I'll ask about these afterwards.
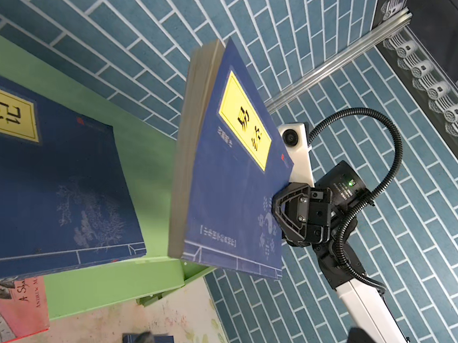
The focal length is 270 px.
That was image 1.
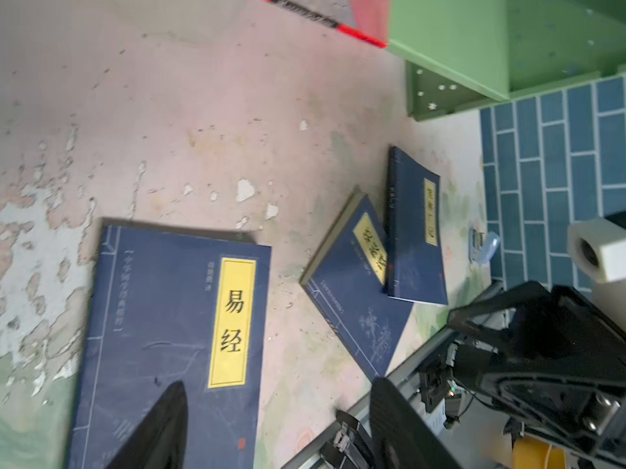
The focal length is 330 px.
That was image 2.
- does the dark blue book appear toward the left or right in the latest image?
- Left.
